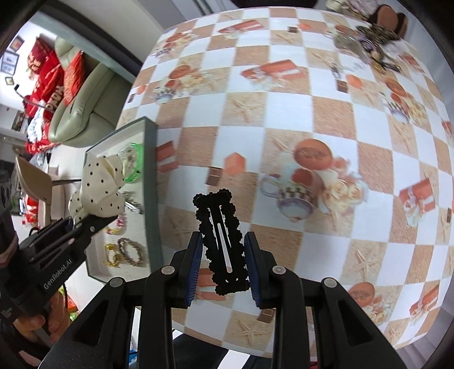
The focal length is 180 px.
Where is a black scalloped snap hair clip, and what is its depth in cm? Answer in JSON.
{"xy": [216, 206], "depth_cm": 12.6}
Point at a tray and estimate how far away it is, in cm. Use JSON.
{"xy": [136, 131], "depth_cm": 29.3}
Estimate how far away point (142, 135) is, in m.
0.29
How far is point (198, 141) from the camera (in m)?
0.26
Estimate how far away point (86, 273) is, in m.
1.21
